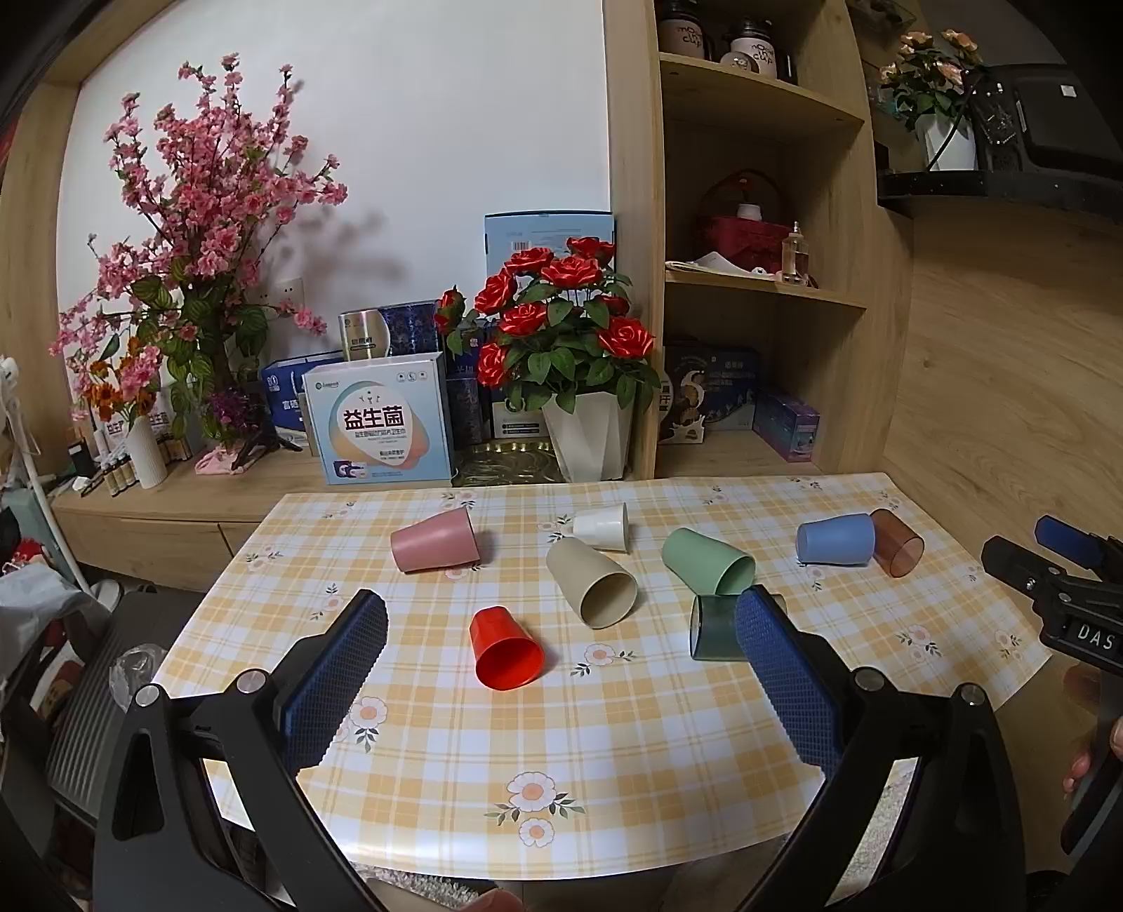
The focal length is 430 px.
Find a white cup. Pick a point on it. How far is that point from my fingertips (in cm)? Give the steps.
Where the fingertips would meet: at (557, 579), depth ~ 13.1 cm
White cup: at (602, 530), depth ~ 53.9 cm
Forward = object depth - fingertip depth = 53.9 - 13.1 = 40.8 cm
Right of the fingertips ~ 5.5 cm
Down from the fingertips ~ 4.6 cm
Straight-line distance = sqrt(forward**2 + right**2 + down**2) = sqrt(40.8**2 + 5.5**2 + 4.6**2) = 41.4 cm
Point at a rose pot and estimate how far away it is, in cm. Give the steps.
Pixel: (590, 438)
Edge pixels: (551, 440), (630, 433)
Apparent size = sqrt((630 - 551)**2 + (440 - 433)**2) = 79 px
True size ~ 13.5 cm
Distance = focal length * true size / apparent size = 430 * 13.5 / 79 = 73.5 cm
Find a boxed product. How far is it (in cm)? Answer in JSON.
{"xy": [509, 232], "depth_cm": 80.1}
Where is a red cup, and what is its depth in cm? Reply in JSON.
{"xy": [509, 660], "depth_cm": 39.7}
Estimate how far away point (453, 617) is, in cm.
46.1
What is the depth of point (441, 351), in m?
0.771
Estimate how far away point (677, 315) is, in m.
0.946
